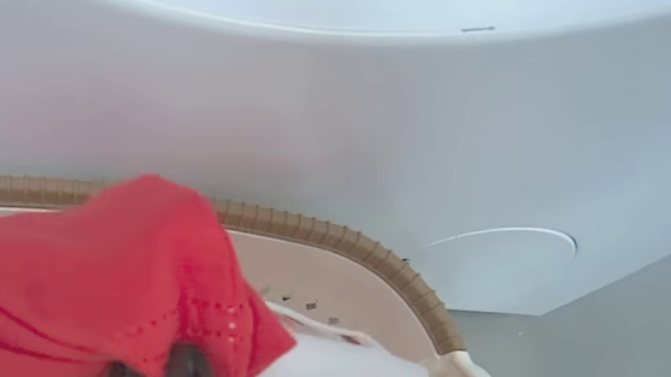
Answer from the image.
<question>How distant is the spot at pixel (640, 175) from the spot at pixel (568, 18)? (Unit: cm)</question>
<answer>Estimated: 13.1 cm.</answer>
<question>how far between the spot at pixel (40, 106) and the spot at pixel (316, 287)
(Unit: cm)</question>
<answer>About 13.4 cm, straight-line.</answer>
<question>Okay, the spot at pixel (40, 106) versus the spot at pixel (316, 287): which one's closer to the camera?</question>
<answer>The spot at pixel (40, 106), I think.</answer>
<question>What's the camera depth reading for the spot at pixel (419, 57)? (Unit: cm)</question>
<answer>Its depth is about 21.1 cm.</answer>
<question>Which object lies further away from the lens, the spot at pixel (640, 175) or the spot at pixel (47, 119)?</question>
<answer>The spot at pixel (640, 175) is farther.</answer>
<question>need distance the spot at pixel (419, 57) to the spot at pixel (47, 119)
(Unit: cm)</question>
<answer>Around 12.8 cm.</answer>
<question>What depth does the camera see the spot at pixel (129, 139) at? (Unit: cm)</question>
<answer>About 21.6 cm from the camera.</answer>
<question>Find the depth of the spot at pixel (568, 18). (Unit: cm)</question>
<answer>Maybe 20.9 cm.</answer>
